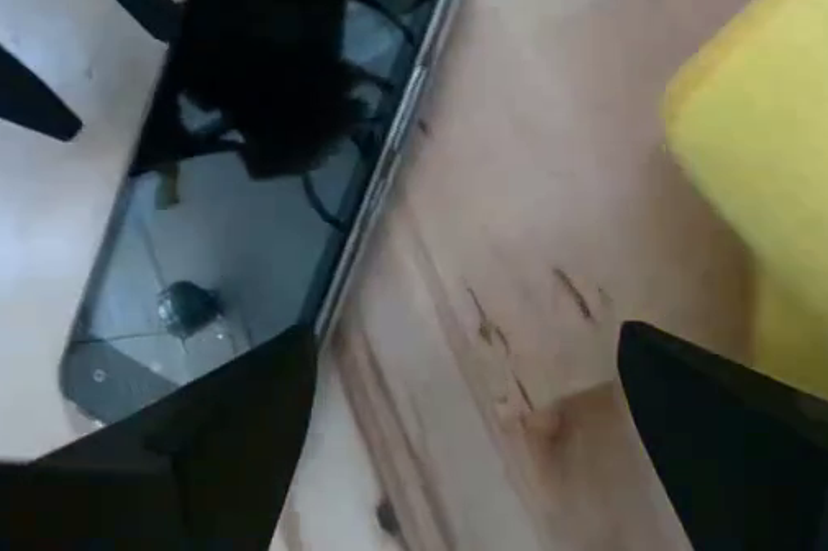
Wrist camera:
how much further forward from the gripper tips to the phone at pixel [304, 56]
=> 1.8 inches
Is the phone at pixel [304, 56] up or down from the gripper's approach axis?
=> up
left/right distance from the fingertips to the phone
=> left 1.7 inches
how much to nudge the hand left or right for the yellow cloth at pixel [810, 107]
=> right 1.6 inches
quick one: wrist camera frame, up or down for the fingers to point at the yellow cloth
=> up
